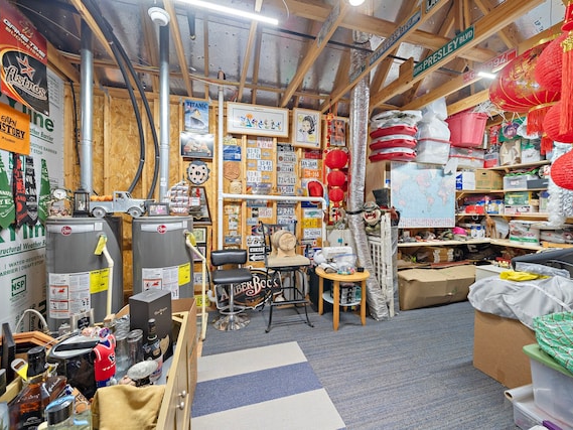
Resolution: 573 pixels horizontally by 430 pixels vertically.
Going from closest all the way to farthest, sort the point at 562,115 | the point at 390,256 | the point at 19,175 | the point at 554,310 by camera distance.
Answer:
the point at 562,115 → the point at 554,310 → the point at 19,175 → the point at 390,256

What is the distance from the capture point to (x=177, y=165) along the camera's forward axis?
10.7 ft

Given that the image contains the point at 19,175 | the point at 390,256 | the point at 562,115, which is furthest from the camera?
the point at 390,256

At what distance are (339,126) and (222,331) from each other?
128 inches

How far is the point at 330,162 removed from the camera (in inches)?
125

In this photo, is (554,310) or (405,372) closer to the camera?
(554,310)

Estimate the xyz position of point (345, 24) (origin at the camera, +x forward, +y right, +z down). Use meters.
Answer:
(2.11, 0.50, -1.61)

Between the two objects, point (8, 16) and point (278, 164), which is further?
point (278, 164)

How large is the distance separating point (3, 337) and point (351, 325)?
2864mm

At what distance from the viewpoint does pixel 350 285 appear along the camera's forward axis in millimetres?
3147

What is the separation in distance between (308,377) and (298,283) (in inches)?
64.8

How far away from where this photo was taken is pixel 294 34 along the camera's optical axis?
2.52m

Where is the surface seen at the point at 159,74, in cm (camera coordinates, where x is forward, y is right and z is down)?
(262, -135, -150)

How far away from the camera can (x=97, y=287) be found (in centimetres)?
198

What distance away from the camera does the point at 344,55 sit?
9.99 feet

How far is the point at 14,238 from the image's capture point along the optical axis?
1.99 metres

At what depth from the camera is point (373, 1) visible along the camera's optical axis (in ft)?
7.60

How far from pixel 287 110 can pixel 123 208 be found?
2.45 m

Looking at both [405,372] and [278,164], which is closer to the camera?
[405,372]

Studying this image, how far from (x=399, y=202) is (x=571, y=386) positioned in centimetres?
249

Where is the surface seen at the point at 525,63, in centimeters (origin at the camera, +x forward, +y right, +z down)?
(157, 147, -93)

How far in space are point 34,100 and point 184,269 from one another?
75.9 inches

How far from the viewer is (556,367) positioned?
1409mm
